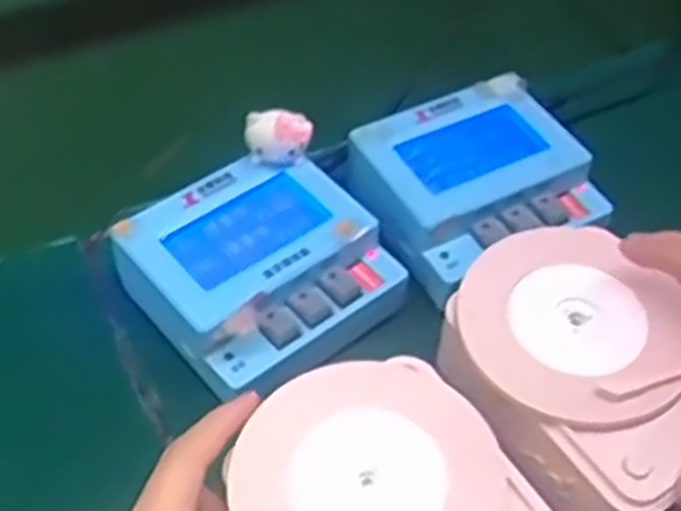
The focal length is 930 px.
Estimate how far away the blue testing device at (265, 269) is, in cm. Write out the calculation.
Edge pixels: (159, 331), (367, 209)
Physical size ≈ 11.2 cm
Size in the image = √((367 - 159)² + (331 - 209)²) = 241 px
Distance = focal length · physical size / size in the image = 930 · 11.2 / 241 = 43.2 cm
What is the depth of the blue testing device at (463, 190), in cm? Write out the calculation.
Edge pixels: (382, 239), (575, 137)
Physical size ≈ 11.1 cm
Size in the image = √((575 - 382)² + (239 - 137)²) = 218 px
Distance = focal length · physical size / size in the image = 930 · 11.1 / 218 = 47.4 cm
